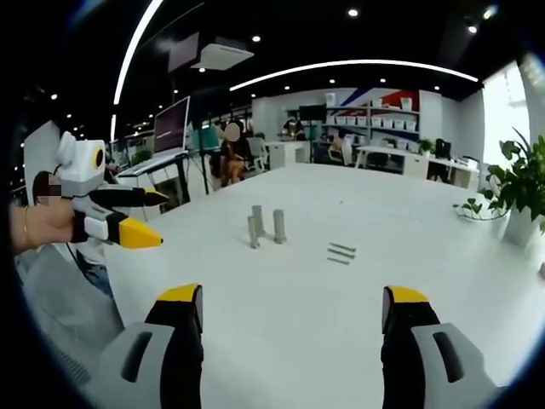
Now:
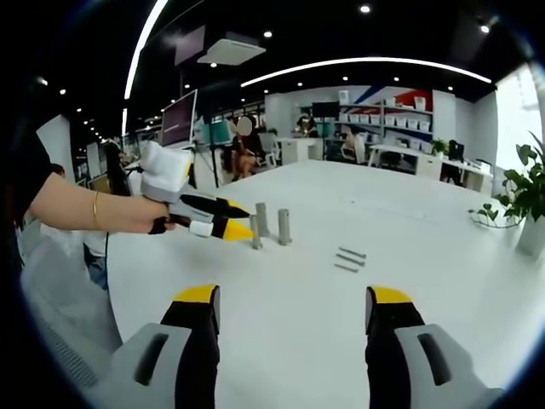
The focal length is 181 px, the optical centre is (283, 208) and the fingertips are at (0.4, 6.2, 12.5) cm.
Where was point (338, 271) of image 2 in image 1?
[330, 265]
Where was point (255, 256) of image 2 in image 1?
[252, 255]
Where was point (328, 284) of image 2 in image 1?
[322, 276]
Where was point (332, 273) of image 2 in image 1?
[325, 267]
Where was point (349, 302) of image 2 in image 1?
[342, 296]
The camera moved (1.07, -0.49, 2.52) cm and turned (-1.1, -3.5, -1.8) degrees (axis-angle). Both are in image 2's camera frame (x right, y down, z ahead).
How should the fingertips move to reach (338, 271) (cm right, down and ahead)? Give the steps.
Match in image 1: (330, 265)
Lens distortion: small
Without the rotation = (330, 265) rotated by (1.1, 3.5, 1.8) degrees = (340, 264)
Shift in y = 264 - 271 = -7 px, too small to triangulate
Depth ≈ 25.1 cm
Right of the camera ≈ 8.3 cm
Down from the camera ≈ 9.5 cm
Offset = (right, down, depth) - fingertips = (8.3, 9.5, 25.1) - (0.4, 6.2, 12.5) = (7.9, 3.3, 12.6) cm
Between the fingers? no
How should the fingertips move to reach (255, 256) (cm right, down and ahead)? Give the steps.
Match in image 1: (252, 255)
Lens distortion: small
Without the rotation = (252, 255) rotated by (1.1, 3.5, 1.8) degrees = (262, 250)
Shift in x = 262 - 255 = 7 px, too small to triangulate
Depth ≈ 29.3 cm
Right of the camera ≈ -4.7 cm
Down from the camera ≈ 8.1 cm
Offset = (right, down, depth) - fingertips = (-4.7, 8.1, 29.3) - (0.4, 6.2, 12.5) = (-5.1, 1.9, 16.8) cm
Between the fingers? no
